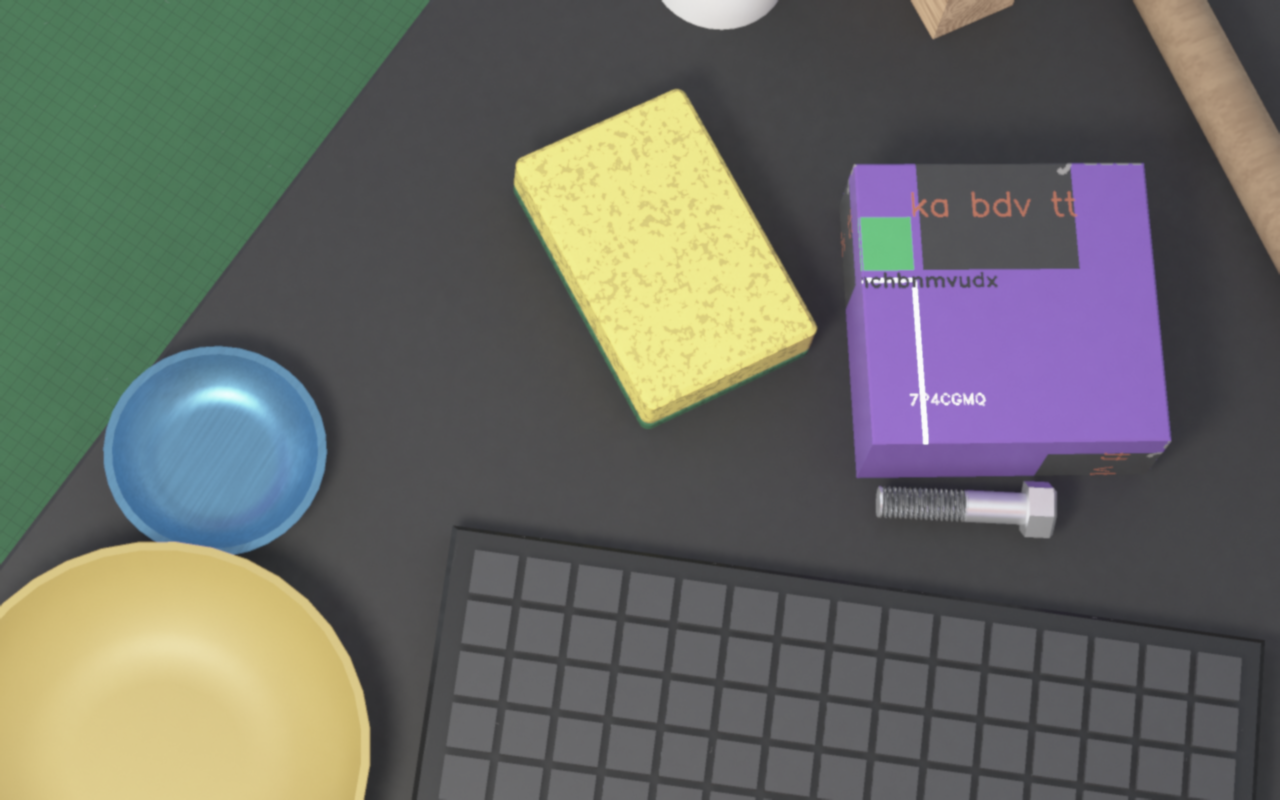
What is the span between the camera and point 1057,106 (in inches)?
48.12

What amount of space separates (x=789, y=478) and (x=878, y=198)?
0.109m

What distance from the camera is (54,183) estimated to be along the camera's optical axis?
6.614 feet

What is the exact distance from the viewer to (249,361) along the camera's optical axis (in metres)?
1.143

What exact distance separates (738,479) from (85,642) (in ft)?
0.808

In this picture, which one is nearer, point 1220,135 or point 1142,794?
point 1142,794

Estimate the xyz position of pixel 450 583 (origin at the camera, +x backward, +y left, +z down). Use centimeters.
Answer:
(-112.5, 6.8, 6.6)

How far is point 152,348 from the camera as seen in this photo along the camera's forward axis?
198.5cm

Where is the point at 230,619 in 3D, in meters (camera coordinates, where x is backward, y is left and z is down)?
(-1.114, 0.146, 0.078)

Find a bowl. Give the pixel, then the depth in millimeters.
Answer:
(215, 450), 1145 millimeters

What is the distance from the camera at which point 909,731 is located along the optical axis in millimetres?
1117

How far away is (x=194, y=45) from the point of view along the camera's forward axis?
80.93 inches

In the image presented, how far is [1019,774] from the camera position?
44.00 inches

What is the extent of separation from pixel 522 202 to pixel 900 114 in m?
0.154

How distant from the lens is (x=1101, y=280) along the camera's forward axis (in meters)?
1.154

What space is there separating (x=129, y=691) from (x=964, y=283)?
1.108ft

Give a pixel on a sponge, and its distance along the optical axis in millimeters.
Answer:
(663, 258), 1159 millimeters

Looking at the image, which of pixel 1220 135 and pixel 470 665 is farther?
pixel 1220 135
